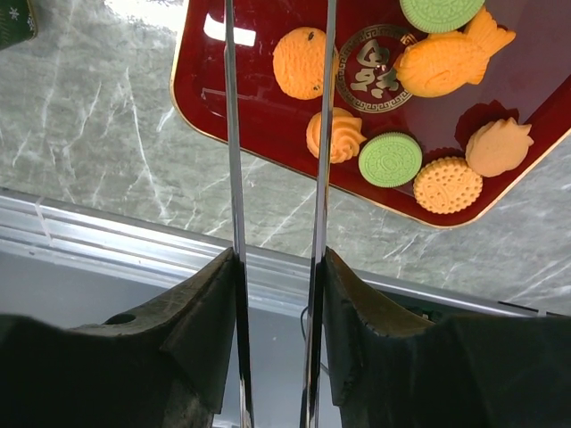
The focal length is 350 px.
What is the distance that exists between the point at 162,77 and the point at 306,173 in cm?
12.1

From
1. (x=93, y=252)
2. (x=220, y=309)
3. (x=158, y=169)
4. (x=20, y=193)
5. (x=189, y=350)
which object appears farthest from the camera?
(x=93, y=252)

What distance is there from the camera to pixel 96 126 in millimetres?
274

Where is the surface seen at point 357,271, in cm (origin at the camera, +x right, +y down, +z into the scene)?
(6.5, 5.9, 35.0)

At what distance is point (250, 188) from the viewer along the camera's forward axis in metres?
0.297

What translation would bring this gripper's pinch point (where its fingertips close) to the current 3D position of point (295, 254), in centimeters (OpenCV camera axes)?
(0.9, 2.3, 19.4)

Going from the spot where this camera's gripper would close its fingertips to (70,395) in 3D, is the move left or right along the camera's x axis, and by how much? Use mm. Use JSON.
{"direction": "left", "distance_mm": 22}

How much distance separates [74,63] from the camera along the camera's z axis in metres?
0.243

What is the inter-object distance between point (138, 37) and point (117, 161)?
11.0 cm

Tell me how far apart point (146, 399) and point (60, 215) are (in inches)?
13.82

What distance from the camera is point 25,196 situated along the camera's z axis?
0.336 metres

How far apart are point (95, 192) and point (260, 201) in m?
0.155

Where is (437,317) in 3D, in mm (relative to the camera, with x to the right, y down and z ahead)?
(149, 109, 359)

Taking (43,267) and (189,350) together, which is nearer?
(189,350)

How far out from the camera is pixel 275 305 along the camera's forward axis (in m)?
0.400

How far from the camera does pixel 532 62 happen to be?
0.208 meters

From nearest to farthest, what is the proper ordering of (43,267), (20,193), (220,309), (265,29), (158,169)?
(220,309) < (265,29) < (158,169) < (20,193) < (43,267)

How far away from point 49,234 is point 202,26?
0.939ft

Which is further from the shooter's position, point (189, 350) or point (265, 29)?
point (265, 29)

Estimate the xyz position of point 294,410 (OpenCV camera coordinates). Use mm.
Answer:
(4, 338, 593)

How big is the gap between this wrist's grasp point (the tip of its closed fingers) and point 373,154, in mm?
133

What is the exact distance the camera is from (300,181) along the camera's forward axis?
0.939 ft

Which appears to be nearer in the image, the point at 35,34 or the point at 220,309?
the point at 220,309

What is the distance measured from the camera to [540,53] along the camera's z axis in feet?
0.671

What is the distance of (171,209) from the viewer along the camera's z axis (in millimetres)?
324

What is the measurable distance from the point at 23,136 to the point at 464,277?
414mm

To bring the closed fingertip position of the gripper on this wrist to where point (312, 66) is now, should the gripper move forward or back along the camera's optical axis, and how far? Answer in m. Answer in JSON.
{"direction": "forward", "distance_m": 0.069}
